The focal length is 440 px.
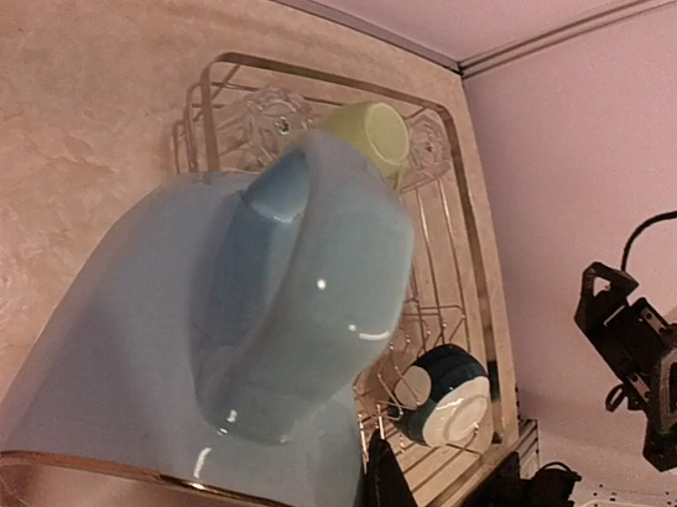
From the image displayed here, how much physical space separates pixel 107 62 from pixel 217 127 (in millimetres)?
152

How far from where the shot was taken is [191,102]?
14.45 inches

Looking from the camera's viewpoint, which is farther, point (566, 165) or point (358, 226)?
point (566, 165)

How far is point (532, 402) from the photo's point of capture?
2.605 ft

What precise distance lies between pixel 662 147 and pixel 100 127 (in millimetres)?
789

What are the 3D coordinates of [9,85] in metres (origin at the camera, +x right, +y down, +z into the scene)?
(-0.253, -0.126, 0.252)

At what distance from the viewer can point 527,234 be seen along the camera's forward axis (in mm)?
781

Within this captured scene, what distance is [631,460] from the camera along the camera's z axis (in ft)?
2.108

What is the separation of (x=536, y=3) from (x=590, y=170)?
30.6cm

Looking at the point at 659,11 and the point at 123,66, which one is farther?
the point at 659,11

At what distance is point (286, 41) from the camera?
0.461 m

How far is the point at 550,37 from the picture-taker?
0.681m

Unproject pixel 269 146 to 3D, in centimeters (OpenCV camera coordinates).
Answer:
(-4.6, -7.1, 28.3)

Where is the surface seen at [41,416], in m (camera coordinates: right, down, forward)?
(-0.046, 0.026, 0.054)

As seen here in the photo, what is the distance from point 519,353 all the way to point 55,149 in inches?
32.74

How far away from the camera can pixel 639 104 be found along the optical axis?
0.598 meters

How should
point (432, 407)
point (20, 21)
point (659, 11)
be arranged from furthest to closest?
point (659, 11) → point (432, 407) → point (20, 21)

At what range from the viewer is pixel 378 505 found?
6.8 cm

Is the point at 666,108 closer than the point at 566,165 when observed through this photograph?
Yes

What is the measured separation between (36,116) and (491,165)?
0.774m

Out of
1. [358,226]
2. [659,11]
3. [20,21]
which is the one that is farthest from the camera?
[659,11]

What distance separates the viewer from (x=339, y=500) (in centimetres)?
6.2

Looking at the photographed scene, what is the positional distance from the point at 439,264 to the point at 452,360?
0.692 feet
